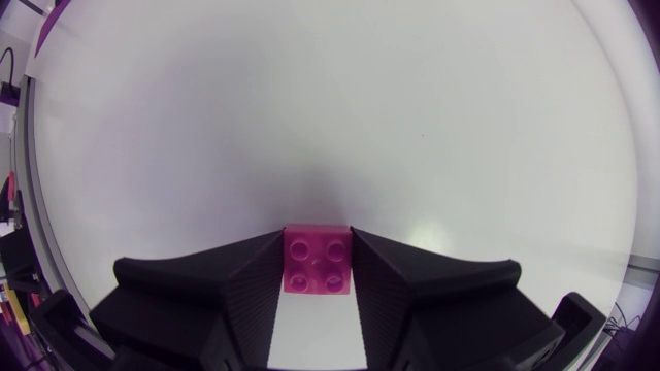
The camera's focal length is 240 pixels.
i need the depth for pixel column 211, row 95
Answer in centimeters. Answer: 12.4 cm
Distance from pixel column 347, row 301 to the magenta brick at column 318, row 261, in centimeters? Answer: 3.9 cm
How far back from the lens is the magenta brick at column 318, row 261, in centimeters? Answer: 10.2 cm
